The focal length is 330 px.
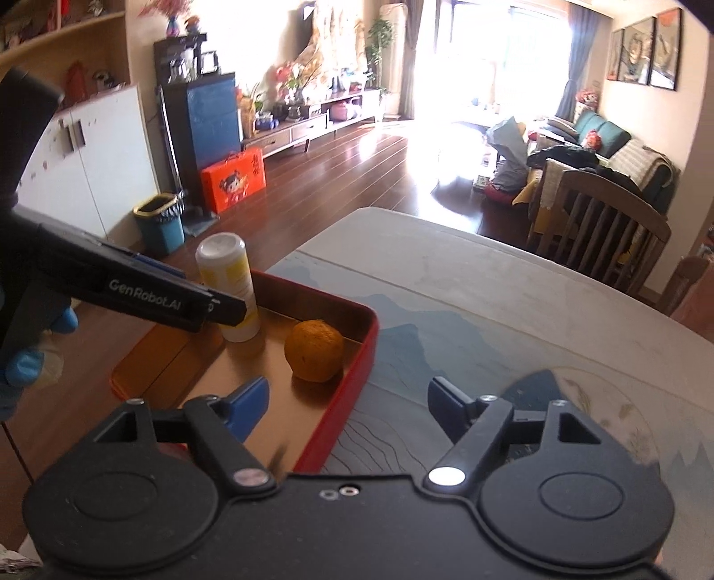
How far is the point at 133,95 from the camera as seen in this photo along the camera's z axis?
3.981 ft

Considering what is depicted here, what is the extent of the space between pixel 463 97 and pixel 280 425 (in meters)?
4.452

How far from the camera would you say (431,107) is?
4.007 m

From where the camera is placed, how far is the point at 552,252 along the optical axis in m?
1.066

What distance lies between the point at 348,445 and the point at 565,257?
3.878 ft

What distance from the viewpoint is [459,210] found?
87.58 inches

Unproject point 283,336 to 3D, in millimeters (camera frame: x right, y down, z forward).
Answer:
(-71, 32, 348)

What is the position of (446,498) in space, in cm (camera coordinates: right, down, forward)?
(1.8, 3.5, 5.1)

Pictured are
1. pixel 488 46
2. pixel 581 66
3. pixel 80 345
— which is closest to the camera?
pixel 80 345

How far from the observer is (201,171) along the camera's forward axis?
184.9 cm

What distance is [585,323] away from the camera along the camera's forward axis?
37.7 centimetres

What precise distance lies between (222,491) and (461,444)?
53 mm

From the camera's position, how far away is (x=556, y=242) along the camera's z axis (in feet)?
3.534

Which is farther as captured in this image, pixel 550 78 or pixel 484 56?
pixel 484 56

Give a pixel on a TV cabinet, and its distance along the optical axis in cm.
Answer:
[312, 122], 275.3 cm

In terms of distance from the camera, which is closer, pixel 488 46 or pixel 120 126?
pixel 120 126

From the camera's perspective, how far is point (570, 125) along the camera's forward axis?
3.074 meters

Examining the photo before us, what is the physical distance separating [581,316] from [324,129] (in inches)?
124.48
